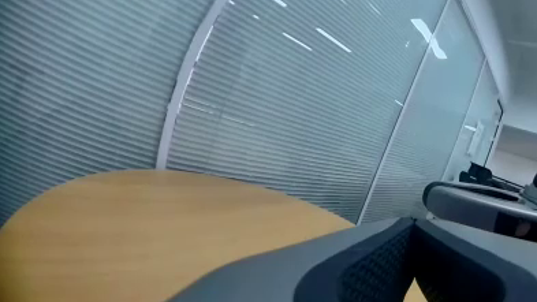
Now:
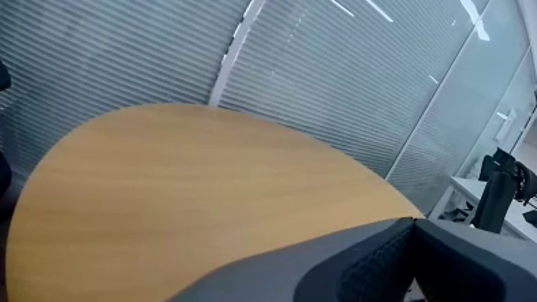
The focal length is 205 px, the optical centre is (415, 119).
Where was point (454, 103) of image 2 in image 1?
[420, 125]
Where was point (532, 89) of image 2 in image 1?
[494, 98]
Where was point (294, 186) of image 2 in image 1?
[256, 246]
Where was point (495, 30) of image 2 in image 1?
[449, 47]
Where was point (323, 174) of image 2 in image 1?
[288, 226]
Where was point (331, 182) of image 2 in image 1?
[298, 234]
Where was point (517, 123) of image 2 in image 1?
[486, 134]
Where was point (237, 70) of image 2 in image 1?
[185, 122]
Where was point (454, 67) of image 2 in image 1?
[415, 90]
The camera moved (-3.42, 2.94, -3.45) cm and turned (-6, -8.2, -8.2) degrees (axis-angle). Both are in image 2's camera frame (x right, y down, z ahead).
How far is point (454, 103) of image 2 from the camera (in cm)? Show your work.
Match in image 1: (420, 125)
Lens distortion: small
Corrected for the turn = (420, 125) rotated by (6, 8.2, 8.2) degrees = (450, 106)
Parallax in x = 450 - 454 = -4 px, too small to triangulate
Estimated depth: about 160.1 cm
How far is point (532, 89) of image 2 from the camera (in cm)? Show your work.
Match in image 1: (494, 98)
Lens distortion: too large to triangulate
Estimated depth: about 289.2 cm
